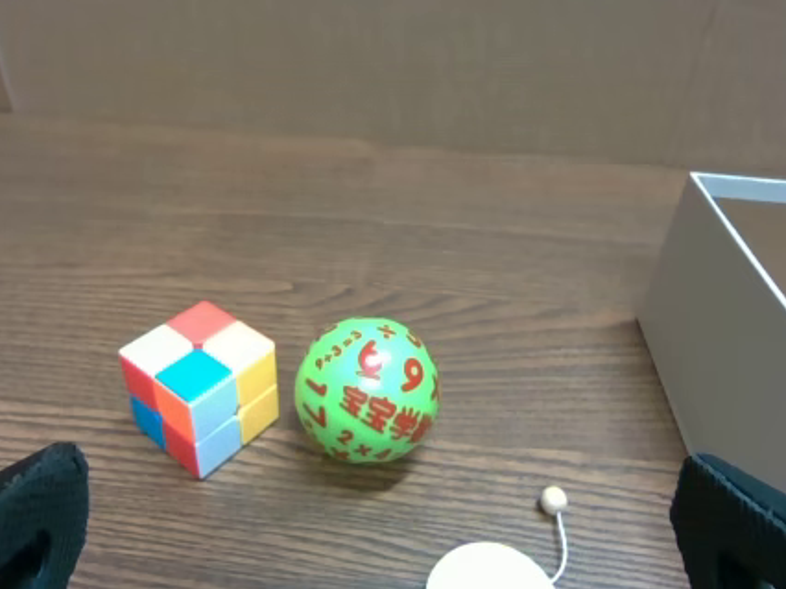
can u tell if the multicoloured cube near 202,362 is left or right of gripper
left
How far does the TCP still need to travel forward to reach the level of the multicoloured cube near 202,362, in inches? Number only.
5.7
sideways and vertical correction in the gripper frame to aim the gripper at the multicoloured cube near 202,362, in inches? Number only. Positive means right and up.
[-3.1, -3.2]
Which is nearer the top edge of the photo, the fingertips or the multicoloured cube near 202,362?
the multicoloured cube near 202,362
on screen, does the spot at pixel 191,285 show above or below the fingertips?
above
